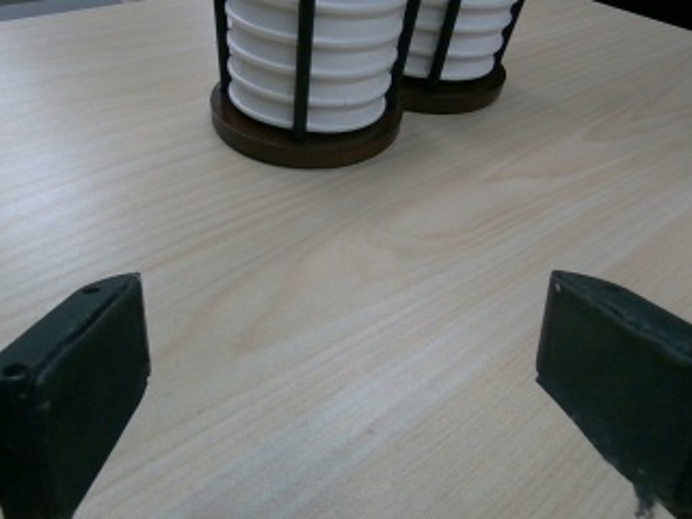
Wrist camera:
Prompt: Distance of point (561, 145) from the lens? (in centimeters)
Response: 28.0 cm

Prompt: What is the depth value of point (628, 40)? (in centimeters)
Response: 42.3 cm

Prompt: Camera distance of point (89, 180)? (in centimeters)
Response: 20.9 cm

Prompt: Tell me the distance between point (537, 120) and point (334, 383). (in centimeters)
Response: 23.0 cm

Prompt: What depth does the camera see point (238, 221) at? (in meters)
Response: 0.201 m

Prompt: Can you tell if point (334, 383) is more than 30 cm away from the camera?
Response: no

